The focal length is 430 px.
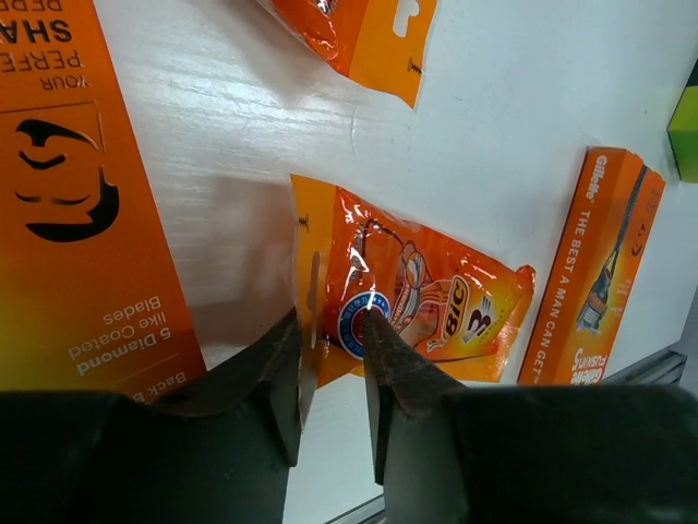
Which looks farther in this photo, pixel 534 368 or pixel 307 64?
pixel 534 368

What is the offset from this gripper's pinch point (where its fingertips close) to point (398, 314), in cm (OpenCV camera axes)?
(2.5, 0.3, 2.4)

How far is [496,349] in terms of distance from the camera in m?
0.237

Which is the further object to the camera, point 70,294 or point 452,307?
point 452,307

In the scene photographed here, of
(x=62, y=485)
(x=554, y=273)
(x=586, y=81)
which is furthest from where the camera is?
(x=554, y=273)

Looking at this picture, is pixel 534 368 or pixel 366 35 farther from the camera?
pixel 534 368

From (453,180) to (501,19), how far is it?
3.09 inches

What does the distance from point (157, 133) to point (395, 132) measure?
0.309 feet

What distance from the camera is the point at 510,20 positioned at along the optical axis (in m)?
0.204

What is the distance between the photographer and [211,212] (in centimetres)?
13.7

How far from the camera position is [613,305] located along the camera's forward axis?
1.078ft

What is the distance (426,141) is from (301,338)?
0.358ft

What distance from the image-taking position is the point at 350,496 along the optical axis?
22.1 cm

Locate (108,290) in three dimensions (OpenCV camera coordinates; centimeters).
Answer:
(-5.8, 0.5, 10.1)

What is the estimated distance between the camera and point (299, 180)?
12.7 centimetres

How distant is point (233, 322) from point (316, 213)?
52 millimetres

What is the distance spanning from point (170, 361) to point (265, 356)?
35 mm

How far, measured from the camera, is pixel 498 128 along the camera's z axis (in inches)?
8.69

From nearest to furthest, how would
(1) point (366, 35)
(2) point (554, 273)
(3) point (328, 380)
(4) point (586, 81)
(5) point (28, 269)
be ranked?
(5) point (28, 269) → (1) point (366, 35) → (3) point (328, 380) → (4) point (586, 81) → (2) point (554, 273)

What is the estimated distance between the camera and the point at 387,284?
16.1 centimetres

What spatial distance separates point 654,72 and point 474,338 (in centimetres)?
27.6

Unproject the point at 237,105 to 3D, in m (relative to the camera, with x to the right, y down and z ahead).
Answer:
(-0.036, -0.051, 0.133)

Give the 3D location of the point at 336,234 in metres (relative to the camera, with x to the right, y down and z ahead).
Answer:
(-0.005, -0.011, 0.138)

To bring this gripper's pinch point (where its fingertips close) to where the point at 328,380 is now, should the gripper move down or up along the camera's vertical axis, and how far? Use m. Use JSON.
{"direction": "down", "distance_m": 0.023}

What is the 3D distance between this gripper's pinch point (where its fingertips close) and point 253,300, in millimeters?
31

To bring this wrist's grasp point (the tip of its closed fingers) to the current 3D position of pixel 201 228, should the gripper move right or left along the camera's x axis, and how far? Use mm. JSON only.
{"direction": "left", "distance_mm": 42}

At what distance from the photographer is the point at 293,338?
0.116m
